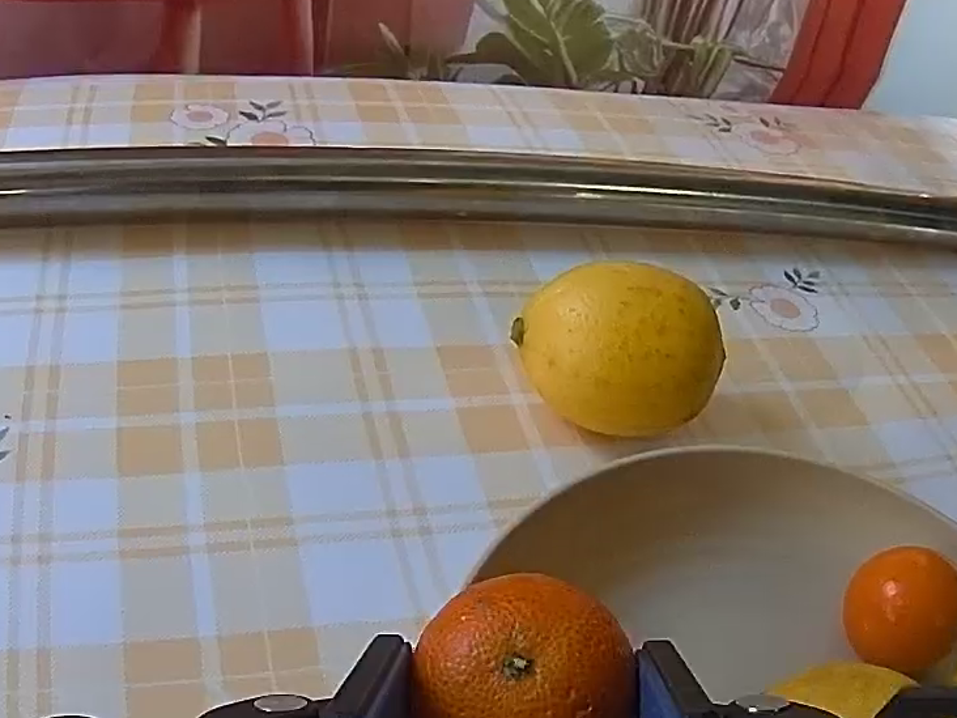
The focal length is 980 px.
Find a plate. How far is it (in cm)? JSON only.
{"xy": [713, 549], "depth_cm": 27.7}
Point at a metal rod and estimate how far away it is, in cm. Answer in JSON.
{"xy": [110, 183], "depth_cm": 32.6}
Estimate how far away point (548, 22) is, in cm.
76.2
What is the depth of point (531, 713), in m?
0.131
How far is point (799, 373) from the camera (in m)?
0.362
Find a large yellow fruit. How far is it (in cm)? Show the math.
Location: (617, 343)
Edges: (519, 349), (723, 349)
Apparent span = 723 - 519 = 204 px
Actual span: about 6.1 cm
Depth = focal length * actual span / apparent span = 980 * 6.1 / 204 = 29.3 cm
